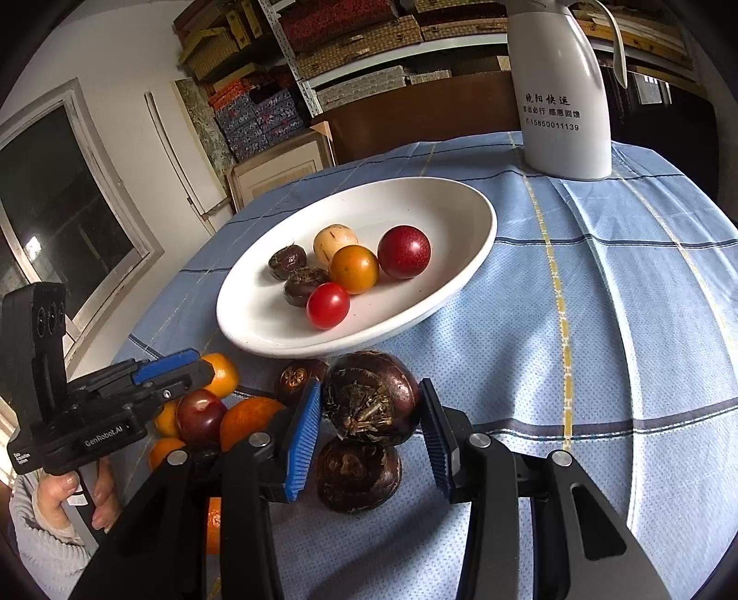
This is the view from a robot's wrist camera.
Cutting a taut straight cable from the camera to each object, which object, the red fruit @ (403, 253) or the dark chestnut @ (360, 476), gets the longer cable?
1. the red fruit
2. the dark chestnut
=> 1.
Which of the dark chestnut or the pale yellow fruit @ (336, 236) would a ball rolled straight from the camera at constant speed hit first, if aimed at each in turn?
1. the pale yellow fruit
2. the dark chestnut
=> 2.
In a top-to-bottom list of what's in the photo, would the dark chestnut be placed after the pale yellow fruit @ (336, 236)?
1. yes
2. no
=> 1.
